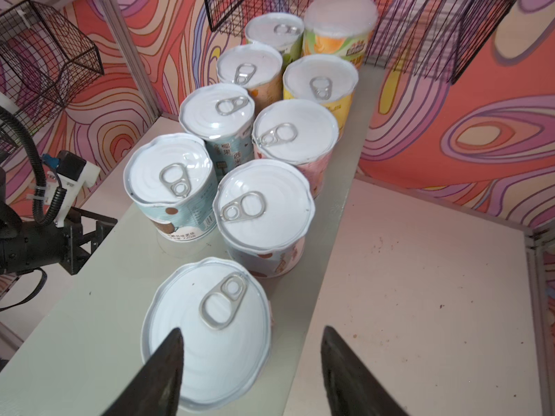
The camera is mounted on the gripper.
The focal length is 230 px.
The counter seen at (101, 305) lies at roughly 0.19 m from the camera.
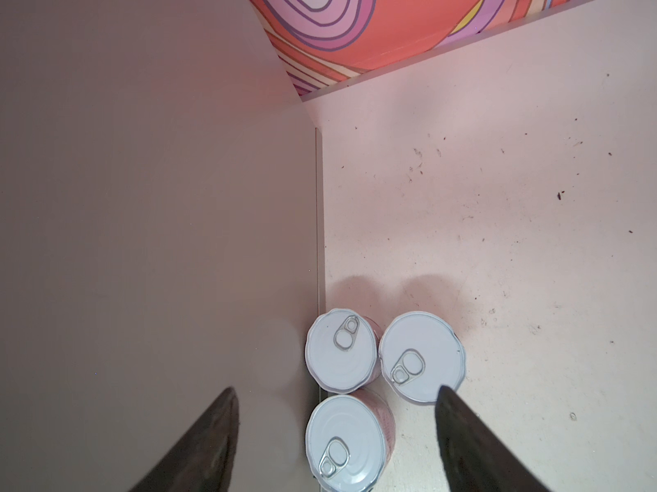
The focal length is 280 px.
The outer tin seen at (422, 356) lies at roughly 0.25 m from the camera.
